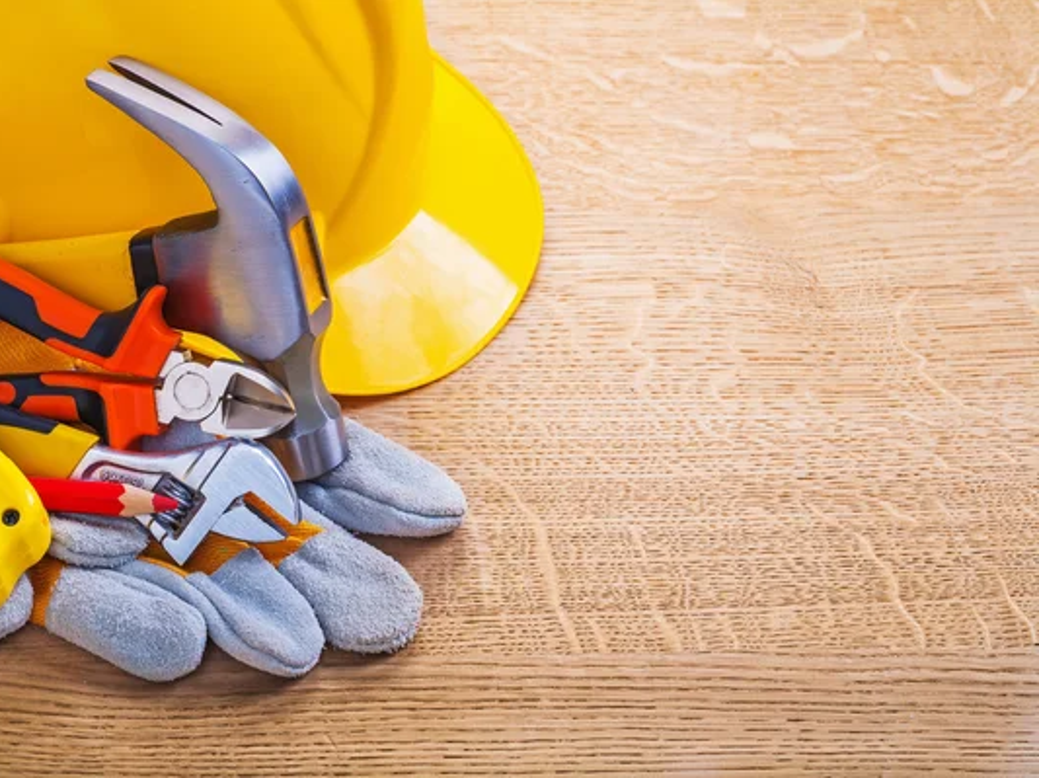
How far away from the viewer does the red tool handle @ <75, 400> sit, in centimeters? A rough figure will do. Roughly 61 cm
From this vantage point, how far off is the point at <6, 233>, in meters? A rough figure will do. Roughly 0.62 m
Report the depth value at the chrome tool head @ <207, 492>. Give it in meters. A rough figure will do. Roughly 0.60 m
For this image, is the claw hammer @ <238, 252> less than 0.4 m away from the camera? No
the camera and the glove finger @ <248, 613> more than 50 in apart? No
